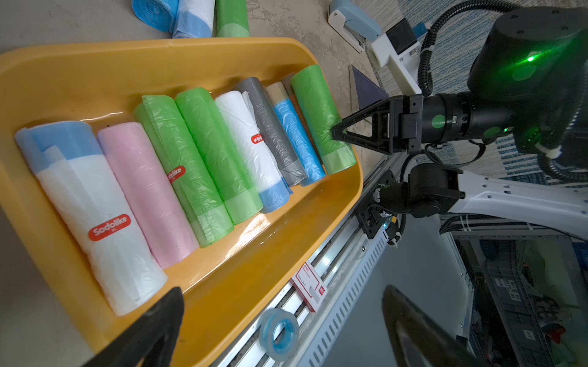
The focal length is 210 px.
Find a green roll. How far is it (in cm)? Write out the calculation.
Pixel: (309, 83)
Opposite edges: (303, 69), (343, 169)
Size in the image = sqrt((343 - 303)^2 + (169 - 69)^2) = 108 px
Physical size: about 14.2 cm
Depth = focal length * physical size / size in the image = 210 * 14.2 / 108 = 27.6 cm
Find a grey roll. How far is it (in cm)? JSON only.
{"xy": [270, 126], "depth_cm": 27.3}
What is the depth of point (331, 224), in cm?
26.9
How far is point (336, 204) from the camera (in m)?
0.31
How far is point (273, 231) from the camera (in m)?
0.30
